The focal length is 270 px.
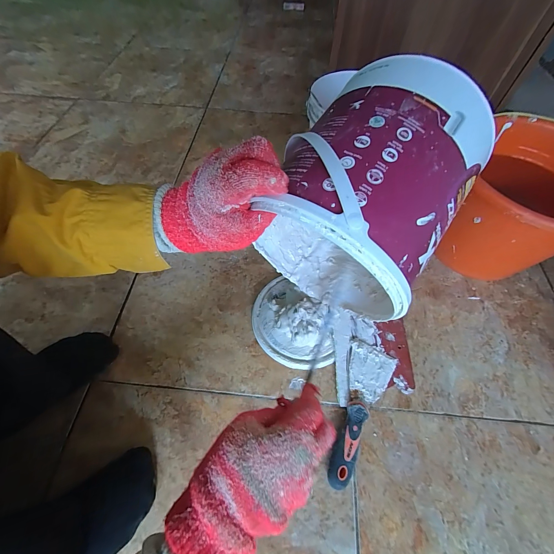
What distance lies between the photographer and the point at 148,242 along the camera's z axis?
0.247m

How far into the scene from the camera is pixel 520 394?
16.89 inches

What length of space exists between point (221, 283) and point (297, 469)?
37.1 centimetres

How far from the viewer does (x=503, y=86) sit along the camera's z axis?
57.7 centimetres

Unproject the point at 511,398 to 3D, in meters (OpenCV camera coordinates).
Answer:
(0.364, 0.189, 0.425)

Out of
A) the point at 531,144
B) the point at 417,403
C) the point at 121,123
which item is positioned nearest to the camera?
the point at 417,403

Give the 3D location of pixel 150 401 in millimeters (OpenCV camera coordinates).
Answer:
(-192, 189, 414)

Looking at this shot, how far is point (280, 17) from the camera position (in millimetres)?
1226

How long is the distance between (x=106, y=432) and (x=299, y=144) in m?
0.450

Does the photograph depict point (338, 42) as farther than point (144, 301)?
Yes

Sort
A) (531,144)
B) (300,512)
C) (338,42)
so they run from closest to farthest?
(300,512) → (531,144) → (338,42)

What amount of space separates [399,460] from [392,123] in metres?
0.418

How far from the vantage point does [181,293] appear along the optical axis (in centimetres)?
51.0

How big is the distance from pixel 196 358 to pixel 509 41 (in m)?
0.816

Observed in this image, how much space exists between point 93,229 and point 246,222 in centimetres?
13.7

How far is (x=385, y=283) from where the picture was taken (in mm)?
203

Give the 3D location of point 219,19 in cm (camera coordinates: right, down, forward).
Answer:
(-26.4, -117.8, 125.0)

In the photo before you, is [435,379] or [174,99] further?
[174,99]

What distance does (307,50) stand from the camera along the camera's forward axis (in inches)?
43.12

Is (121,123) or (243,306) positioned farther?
(121,123)

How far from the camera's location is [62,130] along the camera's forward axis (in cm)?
78.0

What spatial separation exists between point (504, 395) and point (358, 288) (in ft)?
1.049

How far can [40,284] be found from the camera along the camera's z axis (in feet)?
1.694
